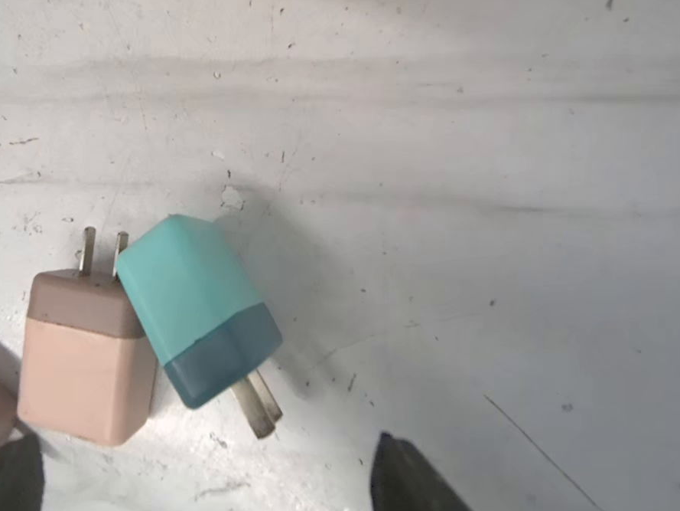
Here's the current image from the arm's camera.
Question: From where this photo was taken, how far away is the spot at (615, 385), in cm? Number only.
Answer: 17.5

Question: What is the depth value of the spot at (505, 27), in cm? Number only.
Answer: 17.5

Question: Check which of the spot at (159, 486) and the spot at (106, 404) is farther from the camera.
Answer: spot at (159, 486)

